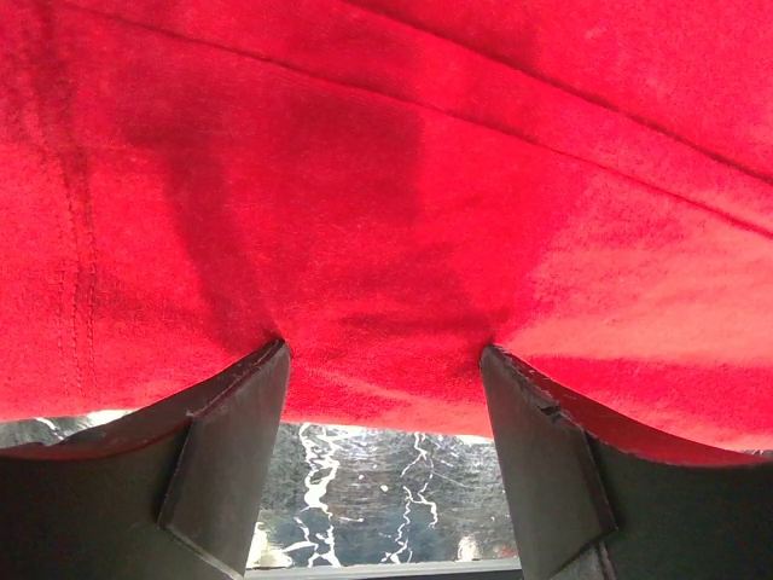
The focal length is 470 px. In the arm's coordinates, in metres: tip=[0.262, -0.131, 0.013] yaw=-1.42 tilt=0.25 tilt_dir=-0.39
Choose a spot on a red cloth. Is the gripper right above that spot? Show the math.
Red cloth: at (393, 186)
Where the gripper would land: (382, 355)
Gap right in the image ≈ 0.003 m
Gap up in the image ≈ 0.054 m
Image right, in the arm's axes = (cos(yaw), sin(yaw)) = (cos(-1.42), sin(-1.42)) = (0.150, -0.989)
Image up, in the arm's axes = (-sin(yaw), cos(yaw)) = (0.989, 0.150)
Move = gap right × image right + gap up × image up = 0.003 × (0.150, -0.989) + 0.054 × (0.989, 0.150) = (0.054, 0.005) m
Target = tip + move = (0.262, -0.131) + (0.054, 0.005) = (0.316, -0.126) m
Distance to move = √(0.054² + 0.005²) = 0.054 m
Lined up (within 0.02 m)? 0.054 ≥ 0.02, so no
